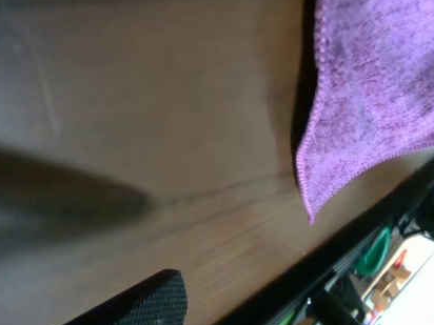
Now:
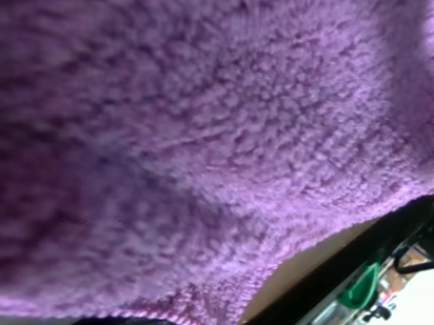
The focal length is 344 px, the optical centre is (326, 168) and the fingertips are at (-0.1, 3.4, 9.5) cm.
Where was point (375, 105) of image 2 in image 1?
[419, 66]
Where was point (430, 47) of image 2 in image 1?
out of view
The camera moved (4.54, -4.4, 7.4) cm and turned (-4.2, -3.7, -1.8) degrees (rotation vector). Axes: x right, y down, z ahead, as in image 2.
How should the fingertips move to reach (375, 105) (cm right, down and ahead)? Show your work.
In image 1: (419, 66)
Lens distortion: small
Without the rotation = (419, 66) rotated by (4.2, 3.7, 1.8) degrees = (450, 39)
Disparity in x = 450 − 375 = 75 px
Pixels from centre = 450 − 326 = 124 px
Depth = (focal length × move right − pixels from centre × move ahead) ÷ disparity = (344 × 4.54 − 124 × 7.4) ÷ 75 = (1561.76 − 917.6) ÷ 75 = 644.16 ÷ 75 = 8.6 cm
Right of the camera = (x − centre x) × depth ÷ focal length = (375 − 326) × 8.6 ÷ 344 = 1.2 cm
Down from the camera = (y − centre y) × depth ÷ focal length = (105 − 168) × 8.6 ÷ 344 = -1.6 cm
Offset = (right, down, depth) − fingertips = (1.2, -1.6, 8.6) − (-0.1, 3.4, 9.5) = (1.3, -5.0, -0.9) cm
If I closed now, would that point be between the fingertips? no
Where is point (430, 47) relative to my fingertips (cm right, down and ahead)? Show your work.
In image 1: out of view, so can't triangulate
Depth by eye ≈ 9.1 cm
Right of the camera = (x − centre x) × depth ÷ focal length = (430 − 326) × 9.1 ÷ 344 = 2.8 cm
Down from the camera = (y − centre y) × depth ÷ focal length = (47 − 168) × 9.1 ÷ 344 = -3.2 cm
Offset = (right, down, depth) − fingertips = (2.8, -3.2, 9.1) − (-0.1, 3.4, 9.5) = (2.9, -6.6, -0.4) cm
If I closed now, would that point be between the fingertips? no
